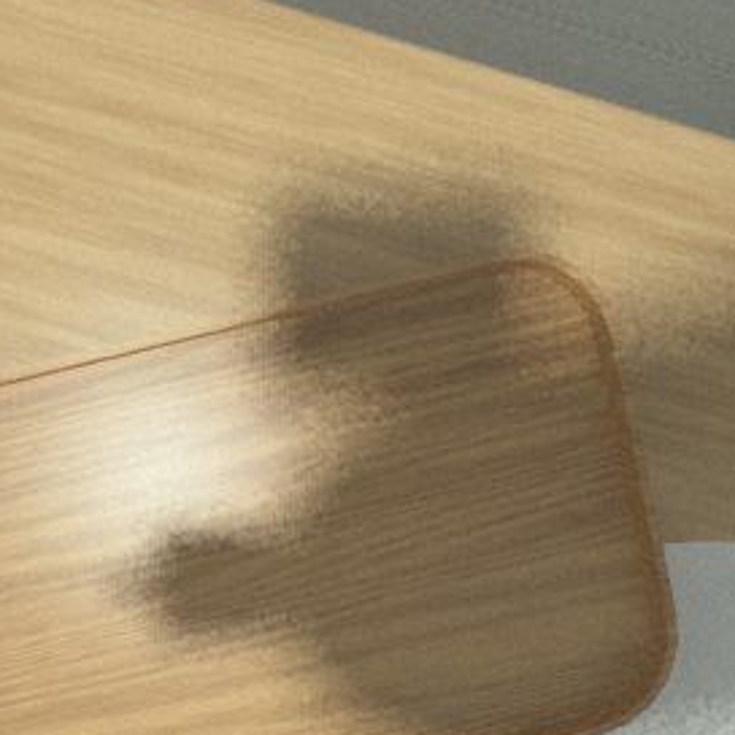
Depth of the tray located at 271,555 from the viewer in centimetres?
About 33.7 cm.
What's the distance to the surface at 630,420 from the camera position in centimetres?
About 34.5 cm.
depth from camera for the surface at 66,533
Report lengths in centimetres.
About 32.6 cm.
